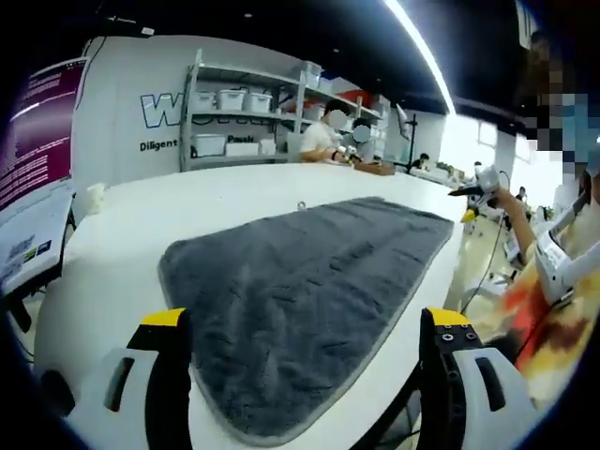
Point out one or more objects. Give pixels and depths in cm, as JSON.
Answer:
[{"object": "towel", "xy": [309, 281], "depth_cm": 25.5}]

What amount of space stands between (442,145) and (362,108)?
3241 mm

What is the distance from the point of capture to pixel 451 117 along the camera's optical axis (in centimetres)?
407.8

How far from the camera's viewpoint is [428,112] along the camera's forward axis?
460.6cm

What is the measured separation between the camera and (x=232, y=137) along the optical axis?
8.558 ft

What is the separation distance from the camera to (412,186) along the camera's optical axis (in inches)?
44.93

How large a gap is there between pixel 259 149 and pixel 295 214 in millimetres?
2488

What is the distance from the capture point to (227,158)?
7.182ft

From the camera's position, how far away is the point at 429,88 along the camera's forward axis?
3227mm

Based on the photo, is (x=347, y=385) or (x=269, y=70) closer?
(x=347, y=385)

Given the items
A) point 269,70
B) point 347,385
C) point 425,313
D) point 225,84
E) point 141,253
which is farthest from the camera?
point 269,70

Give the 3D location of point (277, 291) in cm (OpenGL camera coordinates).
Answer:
(-3.1, -8.1, -23.3)

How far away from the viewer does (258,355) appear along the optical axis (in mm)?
147

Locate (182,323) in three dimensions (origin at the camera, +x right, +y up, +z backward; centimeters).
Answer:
(-6.9, -5.6, -8.7)

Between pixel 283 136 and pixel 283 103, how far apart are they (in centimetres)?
59.7

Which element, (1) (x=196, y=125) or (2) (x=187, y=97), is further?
(1) (x=196, y=125)

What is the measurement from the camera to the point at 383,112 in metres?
4.226

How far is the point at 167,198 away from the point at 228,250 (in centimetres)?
41.2
